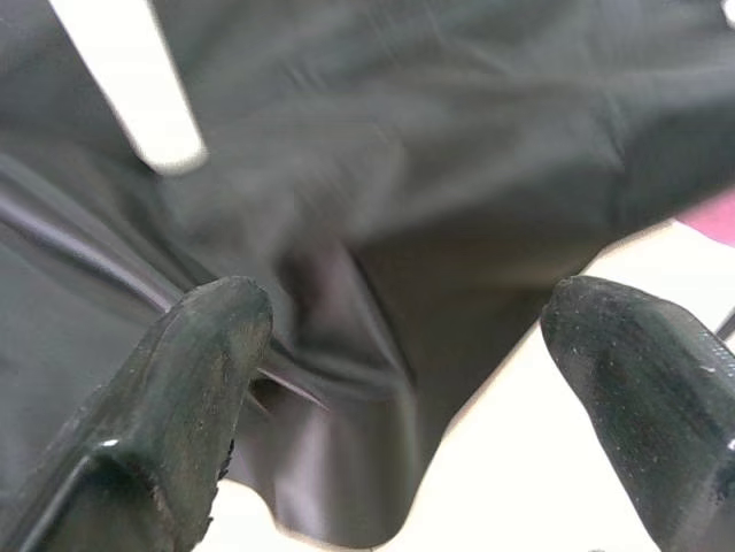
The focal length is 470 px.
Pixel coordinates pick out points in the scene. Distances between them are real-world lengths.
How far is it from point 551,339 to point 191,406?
73 millimetres

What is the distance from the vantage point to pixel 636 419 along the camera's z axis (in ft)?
0.236

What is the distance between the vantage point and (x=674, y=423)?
63 millimetres

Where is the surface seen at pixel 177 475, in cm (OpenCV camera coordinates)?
(-2.6, 2.7, 6.2)

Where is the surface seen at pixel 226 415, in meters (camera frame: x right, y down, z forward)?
(-0.025, 0.024, 0.080)

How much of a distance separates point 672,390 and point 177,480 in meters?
0.069

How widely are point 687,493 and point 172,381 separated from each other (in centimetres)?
7.1

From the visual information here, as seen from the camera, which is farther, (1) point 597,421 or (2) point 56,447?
(1) point 597,421

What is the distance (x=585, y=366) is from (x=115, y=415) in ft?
0.257

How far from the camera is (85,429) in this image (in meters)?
0.057

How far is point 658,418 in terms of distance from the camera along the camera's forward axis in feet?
0.218

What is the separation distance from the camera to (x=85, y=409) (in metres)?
0.060

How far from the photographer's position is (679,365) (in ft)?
0.208

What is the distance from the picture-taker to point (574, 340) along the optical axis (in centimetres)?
9.1

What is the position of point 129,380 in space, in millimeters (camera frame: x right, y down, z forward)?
(-33, 14, 62)

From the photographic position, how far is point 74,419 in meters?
0.059

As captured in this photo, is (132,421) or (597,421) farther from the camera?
(597,421)

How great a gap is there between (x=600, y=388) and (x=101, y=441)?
0.078 metres

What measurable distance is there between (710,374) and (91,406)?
0.265 feet

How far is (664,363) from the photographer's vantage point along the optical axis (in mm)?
66
